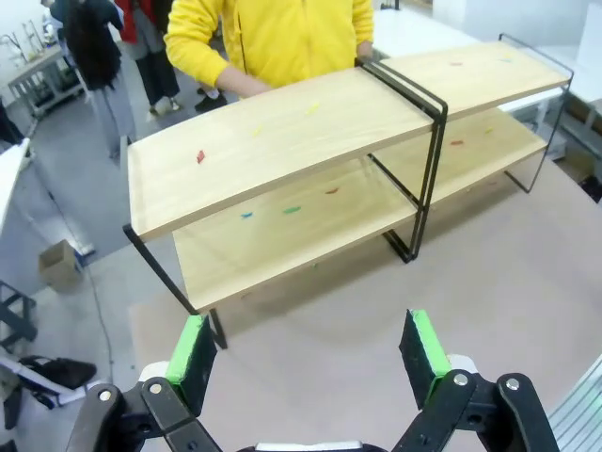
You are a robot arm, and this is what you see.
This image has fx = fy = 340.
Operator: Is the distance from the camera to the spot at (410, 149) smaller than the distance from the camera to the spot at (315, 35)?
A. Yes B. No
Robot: A
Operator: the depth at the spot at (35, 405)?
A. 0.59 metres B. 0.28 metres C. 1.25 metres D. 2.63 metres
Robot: C
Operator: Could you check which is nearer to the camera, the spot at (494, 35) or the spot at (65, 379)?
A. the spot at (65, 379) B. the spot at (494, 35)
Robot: A
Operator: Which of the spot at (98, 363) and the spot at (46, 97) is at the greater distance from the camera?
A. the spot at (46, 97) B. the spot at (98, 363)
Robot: A
